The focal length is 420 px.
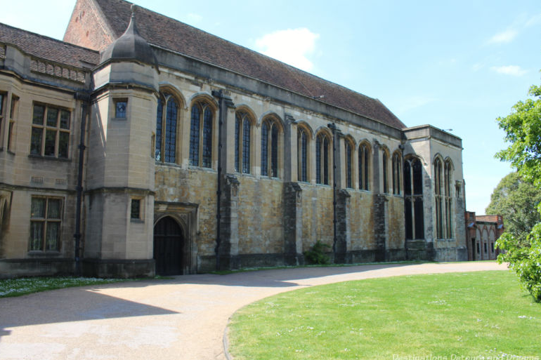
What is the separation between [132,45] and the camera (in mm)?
16675

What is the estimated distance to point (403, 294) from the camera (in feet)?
38.9

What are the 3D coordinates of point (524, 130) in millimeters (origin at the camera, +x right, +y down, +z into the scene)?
(7217, -1397, 11918)

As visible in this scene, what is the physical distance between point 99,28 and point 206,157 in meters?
8.30

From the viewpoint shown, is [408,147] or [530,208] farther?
[530,208]

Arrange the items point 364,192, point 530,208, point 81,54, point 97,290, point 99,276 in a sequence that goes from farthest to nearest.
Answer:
point 530,208, point 364,192, point 81,54, point 99,276, point 97,290

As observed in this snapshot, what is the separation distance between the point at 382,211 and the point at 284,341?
26.9 metres

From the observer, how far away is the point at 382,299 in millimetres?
10880

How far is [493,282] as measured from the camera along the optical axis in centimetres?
1453

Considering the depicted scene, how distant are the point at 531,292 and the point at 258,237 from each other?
14.4m

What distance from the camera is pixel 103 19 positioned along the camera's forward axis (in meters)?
20.6

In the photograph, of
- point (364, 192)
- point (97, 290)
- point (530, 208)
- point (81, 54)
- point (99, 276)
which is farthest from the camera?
point (530, 208)

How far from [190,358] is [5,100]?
533 inches

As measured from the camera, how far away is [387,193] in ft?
114

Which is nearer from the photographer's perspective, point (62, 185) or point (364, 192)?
point (62, 185)

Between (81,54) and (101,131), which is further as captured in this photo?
(81,54)

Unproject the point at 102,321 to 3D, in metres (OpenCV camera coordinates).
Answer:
(-3.27, 2.75, 8.17)

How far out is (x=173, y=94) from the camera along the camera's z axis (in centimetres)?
2003

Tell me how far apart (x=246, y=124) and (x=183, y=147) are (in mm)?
5073

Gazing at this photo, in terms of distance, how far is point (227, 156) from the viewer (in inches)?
850

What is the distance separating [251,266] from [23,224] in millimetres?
10980

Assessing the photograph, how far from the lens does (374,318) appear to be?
8319 millimetres

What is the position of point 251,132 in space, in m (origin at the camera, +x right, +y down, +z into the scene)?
(-1.06, -2.72, 23.88)
